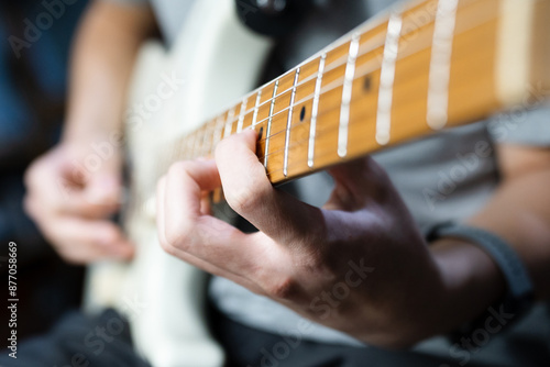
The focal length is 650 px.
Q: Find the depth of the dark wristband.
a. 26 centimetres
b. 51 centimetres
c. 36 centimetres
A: c. 36 centimetres
